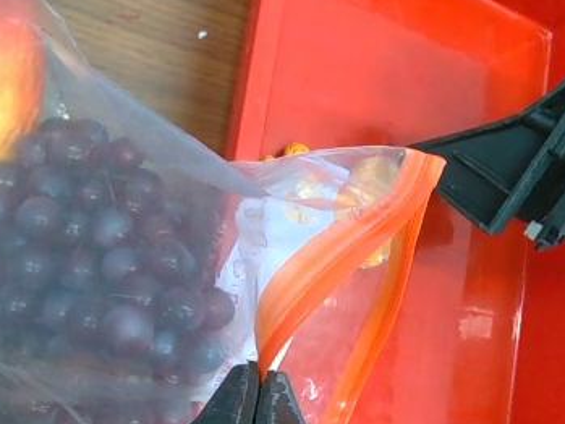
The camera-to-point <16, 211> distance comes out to 0.29 m.
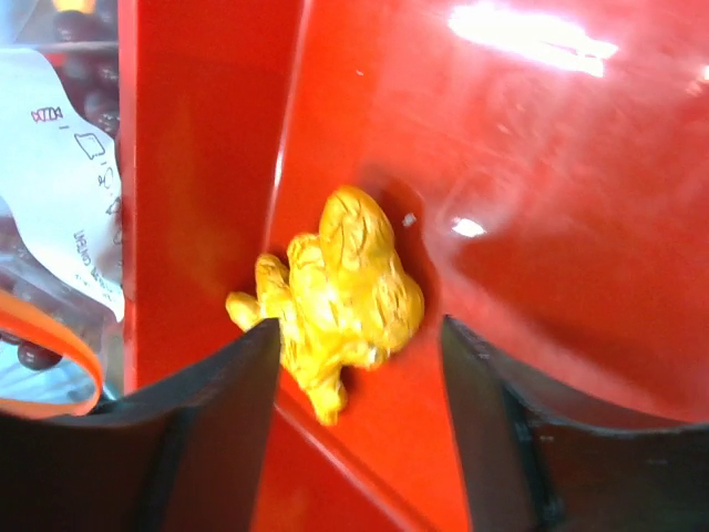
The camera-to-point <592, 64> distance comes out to 0.13 m.
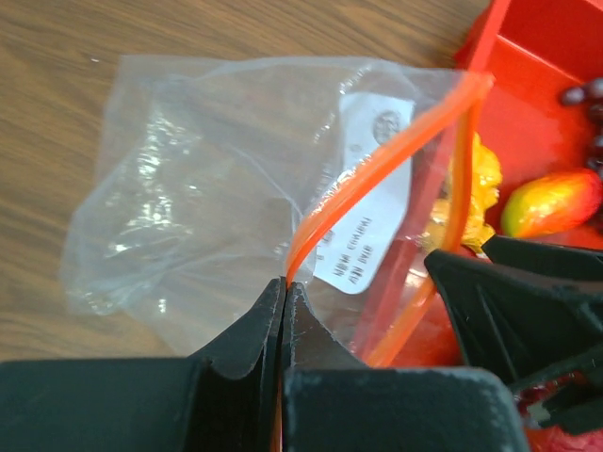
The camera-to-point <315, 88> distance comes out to 0.36 m.
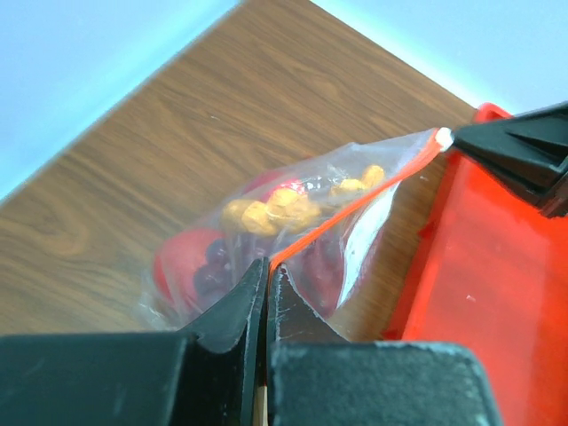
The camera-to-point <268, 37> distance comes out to 0.54 m.
